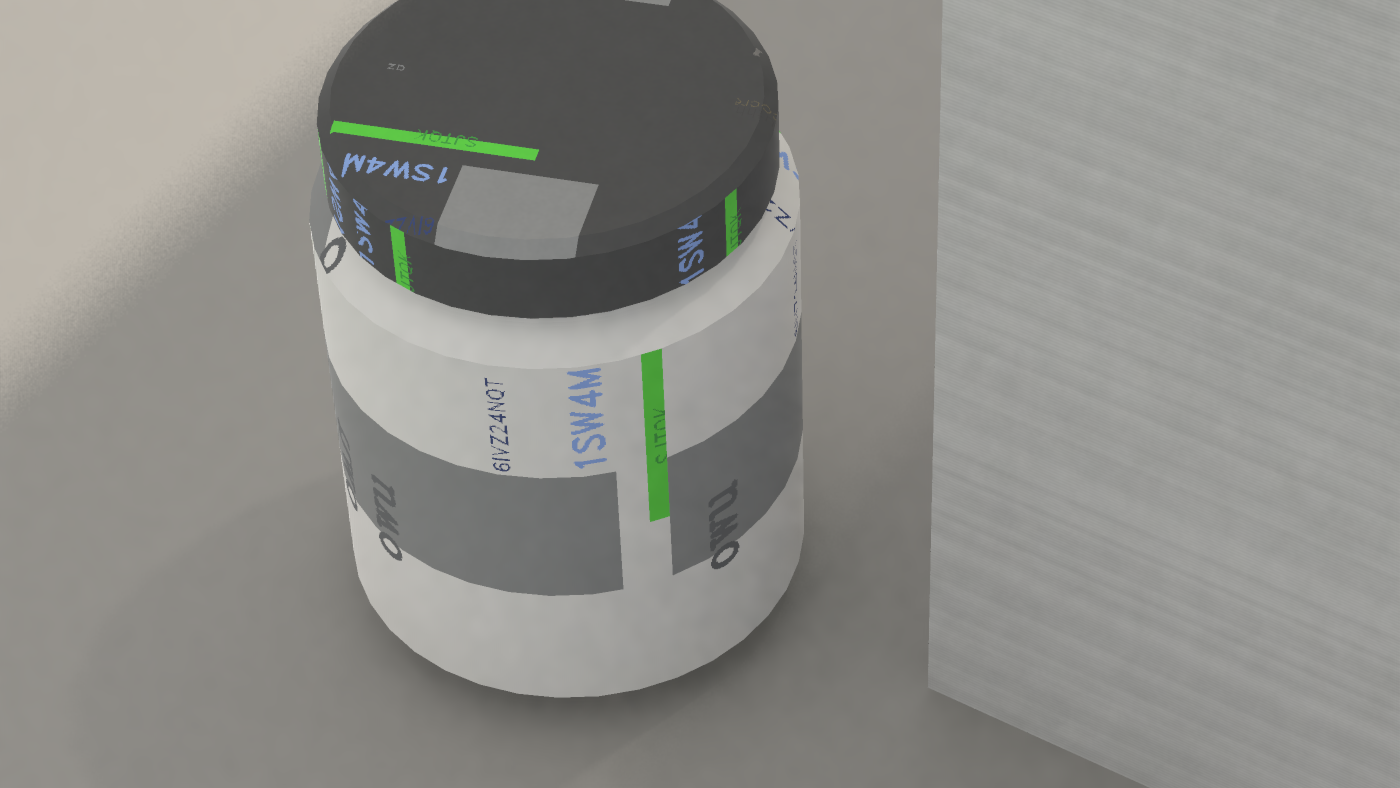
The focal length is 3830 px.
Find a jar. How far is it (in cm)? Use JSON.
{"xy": [563, 334], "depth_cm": 53.3}
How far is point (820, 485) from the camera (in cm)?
62.0
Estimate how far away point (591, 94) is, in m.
0.54
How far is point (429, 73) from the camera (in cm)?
54.7
